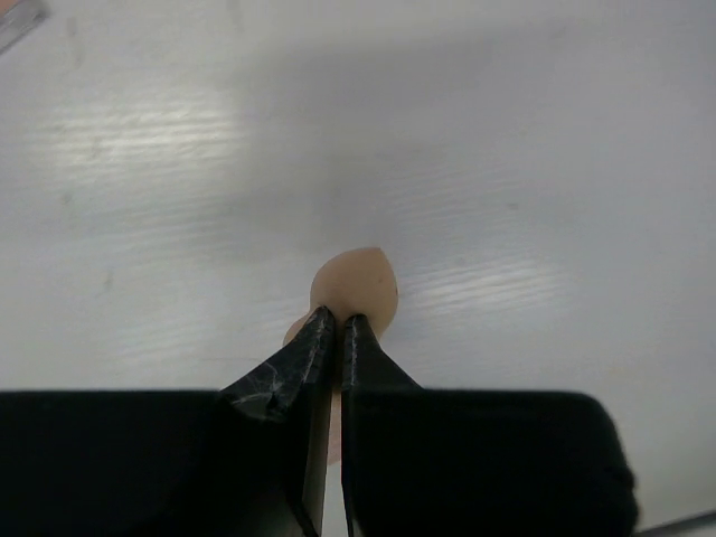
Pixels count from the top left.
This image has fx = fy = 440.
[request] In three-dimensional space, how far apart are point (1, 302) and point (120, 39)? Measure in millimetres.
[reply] Roughly 130 millimetres.
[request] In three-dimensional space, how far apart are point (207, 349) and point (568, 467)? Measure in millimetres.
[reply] Roughly 218 millimetres.
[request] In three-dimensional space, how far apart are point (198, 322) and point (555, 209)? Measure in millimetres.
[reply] Roughly 198 millimetres.
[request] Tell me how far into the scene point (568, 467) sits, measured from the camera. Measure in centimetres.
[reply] Roughly 3.1 centimetres.
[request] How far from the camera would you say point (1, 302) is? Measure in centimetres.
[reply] Roughly 20.0 centimetres.
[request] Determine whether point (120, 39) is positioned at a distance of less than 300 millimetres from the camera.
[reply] Yes.
